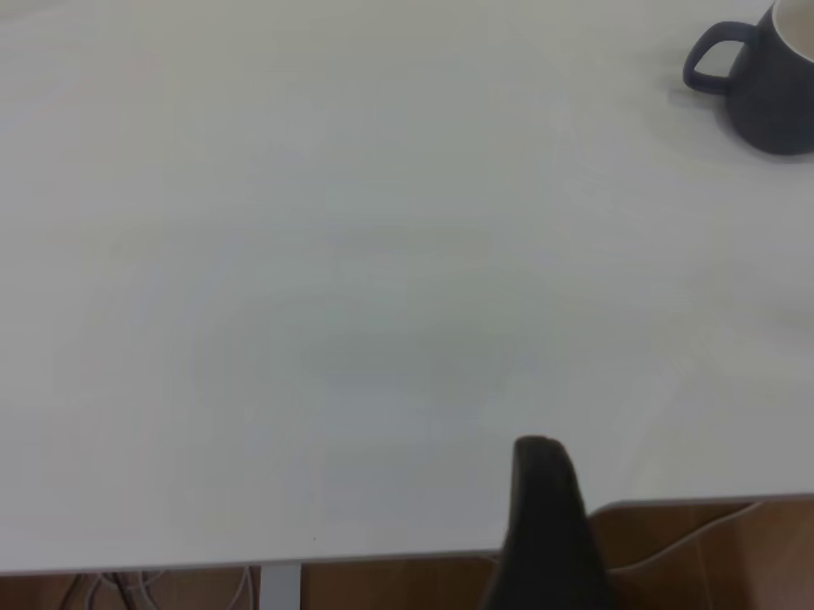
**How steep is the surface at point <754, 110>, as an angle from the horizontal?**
85°

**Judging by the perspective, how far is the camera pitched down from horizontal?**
63°

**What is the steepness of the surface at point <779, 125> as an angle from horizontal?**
81°

